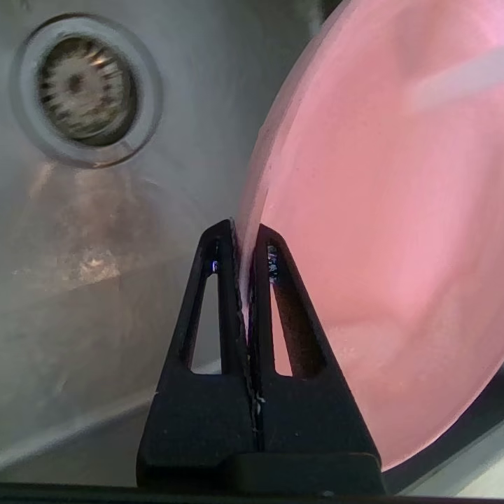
Prompt: Measure the width of the drain strainer from the image.
Response: 0.083 m

Prompt: depth of the drain strainer
Response: 0.364 m

